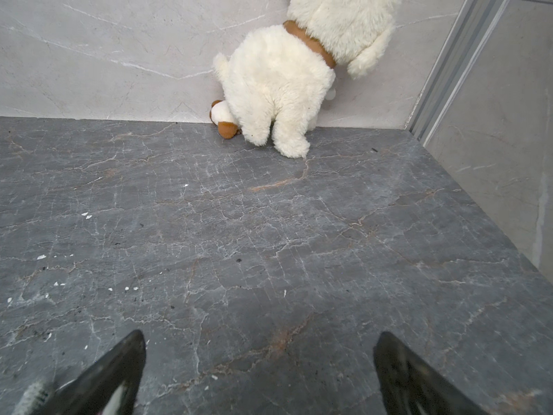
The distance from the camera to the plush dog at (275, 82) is 287 millimetres.
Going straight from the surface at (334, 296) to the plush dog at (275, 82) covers 237 millimetres.
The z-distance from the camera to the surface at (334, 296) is 204 millimetres.
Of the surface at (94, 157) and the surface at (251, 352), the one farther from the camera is the surface at (94, 157).
